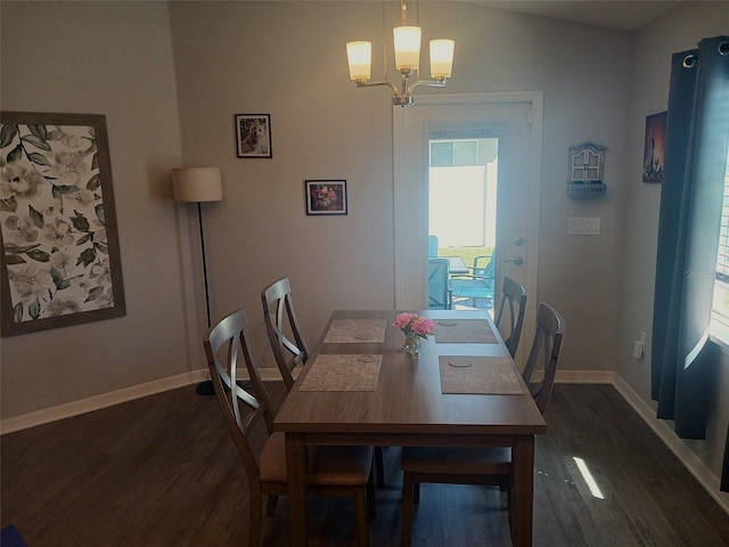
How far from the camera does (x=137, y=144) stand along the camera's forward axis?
3480mm

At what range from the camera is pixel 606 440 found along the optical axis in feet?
9.52

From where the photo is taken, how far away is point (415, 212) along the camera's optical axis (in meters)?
3.67

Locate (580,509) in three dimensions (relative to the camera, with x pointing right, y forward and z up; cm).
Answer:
(99, 231, -108)

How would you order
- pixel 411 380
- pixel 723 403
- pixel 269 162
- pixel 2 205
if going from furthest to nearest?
1. pixel 269 162
2. pixel 2 205
3. pixel 723 403
4. pixel 411 380

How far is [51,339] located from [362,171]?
7.77 ft

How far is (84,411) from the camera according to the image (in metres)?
3.44

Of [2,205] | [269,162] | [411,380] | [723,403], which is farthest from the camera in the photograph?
[269,162]

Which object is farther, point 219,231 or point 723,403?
point 219,231

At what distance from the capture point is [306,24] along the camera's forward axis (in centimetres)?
348

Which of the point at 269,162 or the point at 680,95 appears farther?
the point at 269,162

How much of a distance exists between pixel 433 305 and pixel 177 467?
6.68 feet

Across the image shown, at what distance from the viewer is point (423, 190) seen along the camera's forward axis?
364 cm

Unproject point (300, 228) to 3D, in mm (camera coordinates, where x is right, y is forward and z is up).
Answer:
(-476, 3740, 333)

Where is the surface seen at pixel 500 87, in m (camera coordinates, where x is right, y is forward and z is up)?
(0.93, 3.45, 1.27)

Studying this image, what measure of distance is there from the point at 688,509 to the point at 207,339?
7.36 ft

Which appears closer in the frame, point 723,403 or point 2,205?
point 723,403

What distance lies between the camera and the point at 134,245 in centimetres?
356

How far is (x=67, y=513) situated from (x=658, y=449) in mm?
3063

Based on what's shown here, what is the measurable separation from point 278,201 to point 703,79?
2.61 m

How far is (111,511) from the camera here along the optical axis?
2.40 metres

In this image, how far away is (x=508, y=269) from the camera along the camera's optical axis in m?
3.66

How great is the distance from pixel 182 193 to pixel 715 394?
10.7 feet
